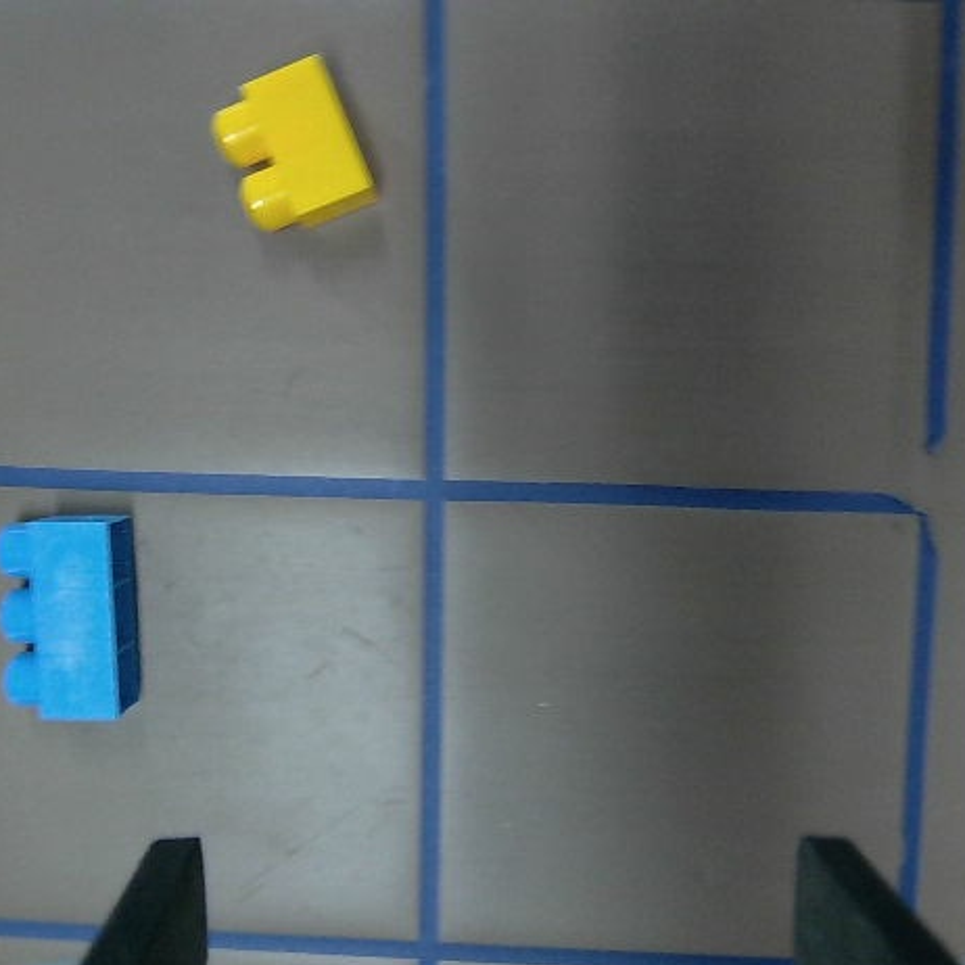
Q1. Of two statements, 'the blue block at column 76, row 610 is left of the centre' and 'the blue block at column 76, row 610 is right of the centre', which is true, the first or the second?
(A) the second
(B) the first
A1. (B)

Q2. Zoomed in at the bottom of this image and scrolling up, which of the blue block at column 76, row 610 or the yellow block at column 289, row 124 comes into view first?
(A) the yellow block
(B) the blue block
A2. (B)

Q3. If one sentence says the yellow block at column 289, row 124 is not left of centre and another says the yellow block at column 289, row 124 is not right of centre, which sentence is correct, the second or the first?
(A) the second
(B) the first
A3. (A)

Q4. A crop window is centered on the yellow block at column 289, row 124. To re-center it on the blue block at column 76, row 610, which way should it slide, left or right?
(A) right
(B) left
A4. (B)

